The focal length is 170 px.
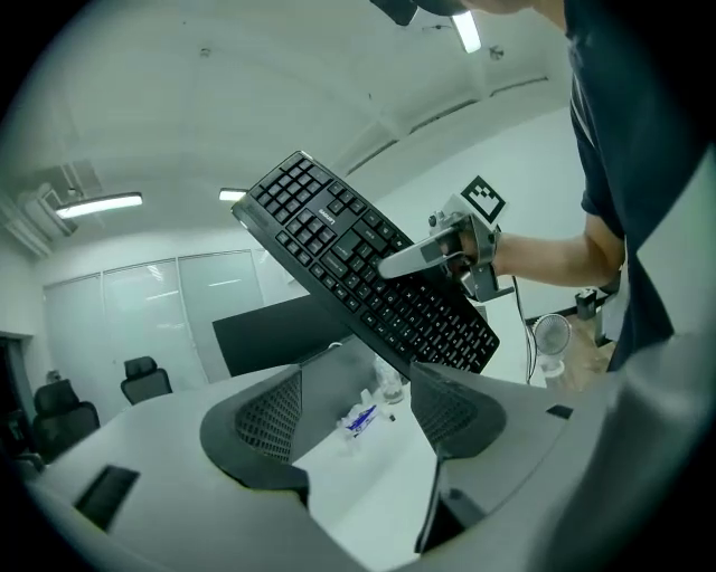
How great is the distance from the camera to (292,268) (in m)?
0.195

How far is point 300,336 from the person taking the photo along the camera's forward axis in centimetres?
62.1

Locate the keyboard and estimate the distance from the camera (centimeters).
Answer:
(358,280), 20.0 centimeters

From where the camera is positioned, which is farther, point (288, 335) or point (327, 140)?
point (327, 140)

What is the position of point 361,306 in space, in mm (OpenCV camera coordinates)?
(6, 26, 200)

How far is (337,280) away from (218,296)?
2712mm

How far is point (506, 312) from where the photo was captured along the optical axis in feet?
2.694

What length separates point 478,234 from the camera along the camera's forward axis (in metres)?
0.161

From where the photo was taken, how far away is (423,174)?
240.6 cm

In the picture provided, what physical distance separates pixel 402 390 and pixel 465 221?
1.946 ft

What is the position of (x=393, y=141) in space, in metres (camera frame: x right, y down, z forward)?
(0.689, -2.749, 2.619)

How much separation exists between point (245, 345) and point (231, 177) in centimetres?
300.5

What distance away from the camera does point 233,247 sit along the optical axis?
236.8 cm

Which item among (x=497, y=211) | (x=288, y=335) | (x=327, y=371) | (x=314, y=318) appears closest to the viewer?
(x=497, y=211)

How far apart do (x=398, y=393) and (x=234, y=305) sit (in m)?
2.601

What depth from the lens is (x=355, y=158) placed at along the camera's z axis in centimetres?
286.4

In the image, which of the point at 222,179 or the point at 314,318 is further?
the point at 222,179

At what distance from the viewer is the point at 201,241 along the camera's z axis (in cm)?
197.4
